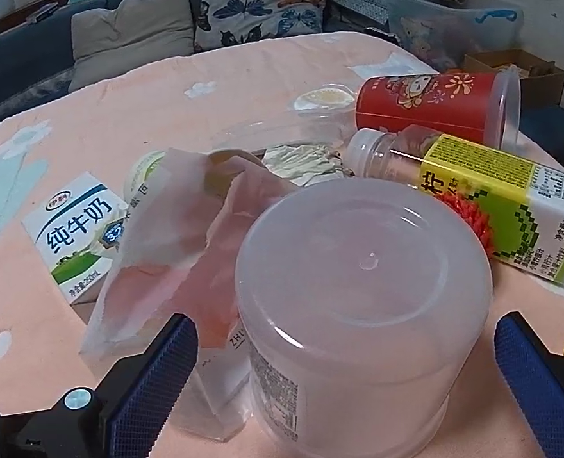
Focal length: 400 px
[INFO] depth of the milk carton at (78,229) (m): 0.217
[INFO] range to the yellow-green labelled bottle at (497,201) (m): 0.186
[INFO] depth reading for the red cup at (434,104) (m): 0.242
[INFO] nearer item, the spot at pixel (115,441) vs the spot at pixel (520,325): spot at pixel (115,441)
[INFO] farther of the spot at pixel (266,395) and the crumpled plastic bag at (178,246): crumpled plastic bag at (178,246)
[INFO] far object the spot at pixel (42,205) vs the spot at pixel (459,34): spot at pixel (459,34)
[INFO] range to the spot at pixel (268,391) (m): 0.119
